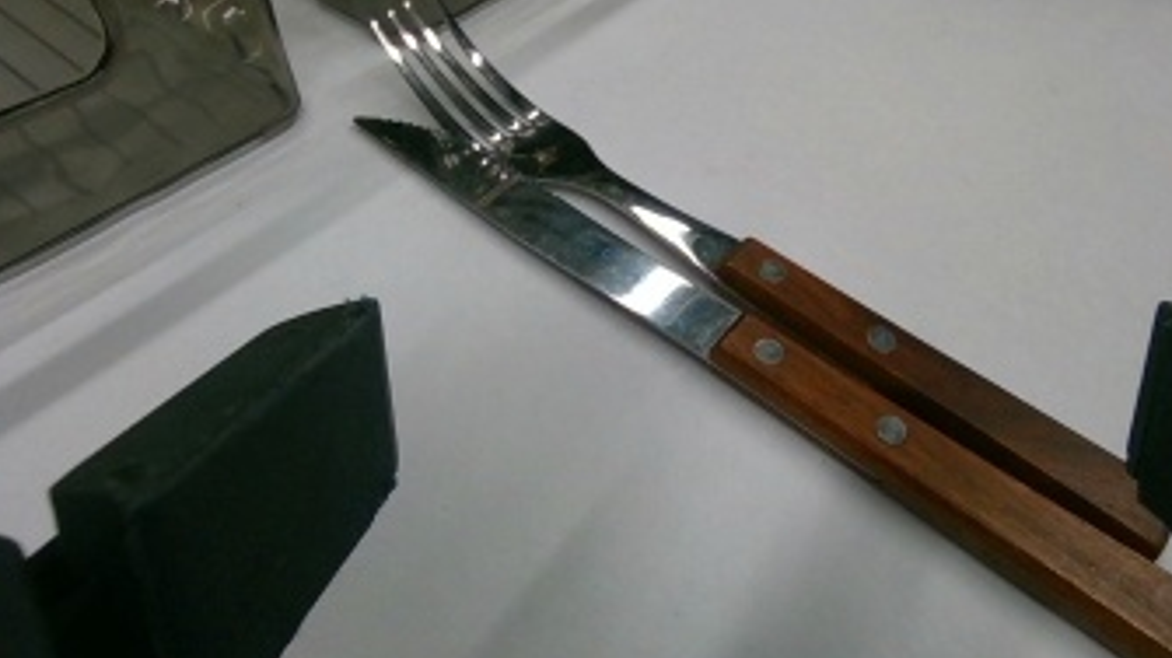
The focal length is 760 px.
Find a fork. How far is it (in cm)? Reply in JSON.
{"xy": [477, 110], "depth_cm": 19.5}
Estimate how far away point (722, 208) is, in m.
0.187
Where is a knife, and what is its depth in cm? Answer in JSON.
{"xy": [1110, 593], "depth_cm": 12.7}
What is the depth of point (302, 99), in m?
0.191
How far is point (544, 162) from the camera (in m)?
0.185
